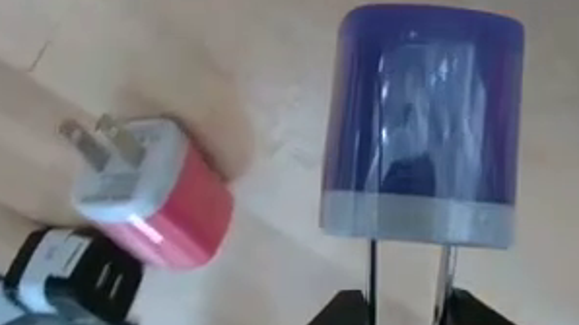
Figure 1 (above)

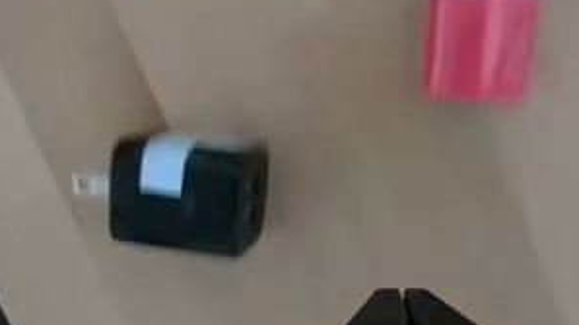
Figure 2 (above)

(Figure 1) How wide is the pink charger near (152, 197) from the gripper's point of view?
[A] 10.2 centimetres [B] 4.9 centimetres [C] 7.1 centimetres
B

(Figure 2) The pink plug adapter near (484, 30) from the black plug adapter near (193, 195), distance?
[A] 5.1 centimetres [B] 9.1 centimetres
B

